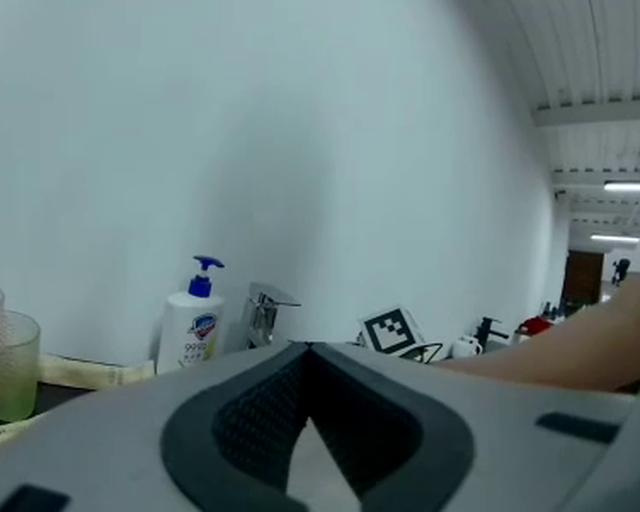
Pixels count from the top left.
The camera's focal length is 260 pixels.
Question: Tell me if the point at (378, 50) is beyond 24cm from the camera.
Answer: yes

Question: Depth reading at the point at (458, 80) in centimeters? Round it.
Answer: about 86cm

Question: The point at (291, 164) from the point at (516, 53), distance in centimeters? Round it.
Answer: about 254cm

Question: So how far away from us is the point at (516, 53) in this picture in centimeters? Round it.
Answer: about 149cm

Question: Which of the point at (291, 164) and the point at (521, 284) is at the front, depth-wise?
Answer: the point at (291, 164)

Question: Estimate the distance between the camera and the point at (266, 216). Use centimeters. Round it.
Answer: about 46cm

